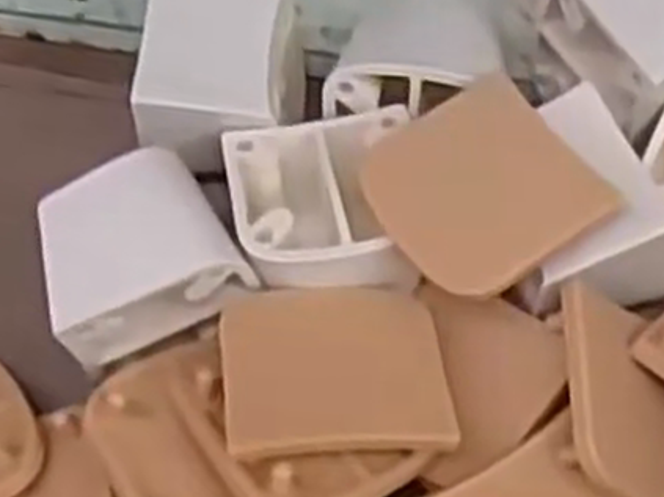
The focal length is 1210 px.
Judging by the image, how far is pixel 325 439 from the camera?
28.5 cm

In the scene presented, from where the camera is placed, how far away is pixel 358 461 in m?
0.291

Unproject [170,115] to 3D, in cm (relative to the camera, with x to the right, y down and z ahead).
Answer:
(-4.4, -3.6, 33.3)

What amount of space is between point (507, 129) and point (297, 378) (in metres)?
0.084

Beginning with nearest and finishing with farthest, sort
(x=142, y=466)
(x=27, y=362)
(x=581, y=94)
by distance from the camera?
1. (x=142, y=466)
2. (x=581, y=94)
3. (x=27, y=362)

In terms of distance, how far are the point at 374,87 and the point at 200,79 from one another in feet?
0.157

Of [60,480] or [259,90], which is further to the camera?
[259,90]

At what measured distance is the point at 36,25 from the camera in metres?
0.392

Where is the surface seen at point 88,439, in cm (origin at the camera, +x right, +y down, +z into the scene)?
(-5.7, 4.5, 29.4)

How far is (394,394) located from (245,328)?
4.0 cm

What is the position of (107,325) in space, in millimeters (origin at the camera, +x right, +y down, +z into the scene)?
(-53, 18, 298)

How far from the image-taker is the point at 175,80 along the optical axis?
331 mm

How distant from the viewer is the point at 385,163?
0.314m

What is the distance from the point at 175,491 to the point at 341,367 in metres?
0.048

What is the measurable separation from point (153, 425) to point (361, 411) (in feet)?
0.163

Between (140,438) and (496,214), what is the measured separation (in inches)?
3.97

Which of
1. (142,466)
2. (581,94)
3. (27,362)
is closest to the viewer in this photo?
(142,466)

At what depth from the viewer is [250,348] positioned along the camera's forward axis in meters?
0.297

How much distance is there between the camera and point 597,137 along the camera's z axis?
1.034 feet

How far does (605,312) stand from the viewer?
30.2 centimetres

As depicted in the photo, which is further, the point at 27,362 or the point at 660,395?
the point at 27,362

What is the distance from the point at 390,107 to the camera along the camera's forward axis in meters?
0.335

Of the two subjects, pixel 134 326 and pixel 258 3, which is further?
pixel 258 3
